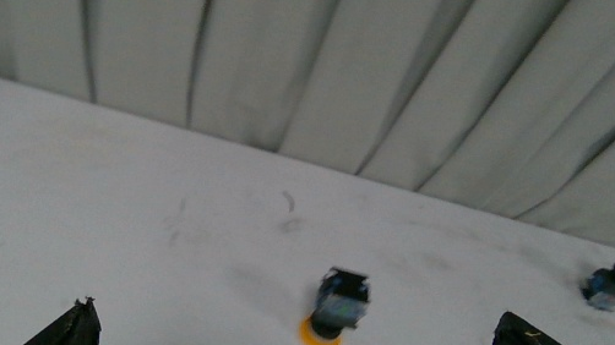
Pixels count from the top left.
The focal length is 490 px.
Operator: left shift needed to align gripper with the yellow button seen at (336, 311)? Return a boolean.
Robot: false
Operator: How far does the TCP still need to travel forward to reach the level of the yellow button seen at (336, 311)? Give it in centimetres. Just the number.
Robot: 21.7
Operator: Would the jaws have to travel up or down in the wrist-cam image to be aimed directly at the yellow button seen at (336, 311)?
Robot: down
